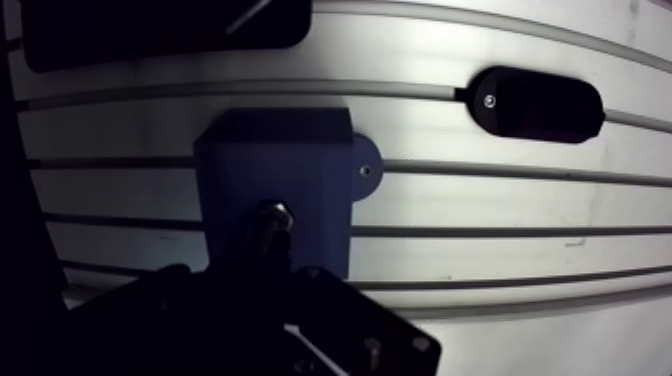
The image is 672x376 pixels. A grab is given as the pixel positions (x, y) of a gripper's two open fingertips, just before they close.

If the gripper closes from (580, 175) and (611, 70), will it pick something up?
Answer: No

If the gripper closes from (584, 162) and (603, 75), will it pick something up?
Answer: No

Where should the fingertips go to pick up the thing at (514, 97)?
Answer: [[534, 155], [548, 64]]

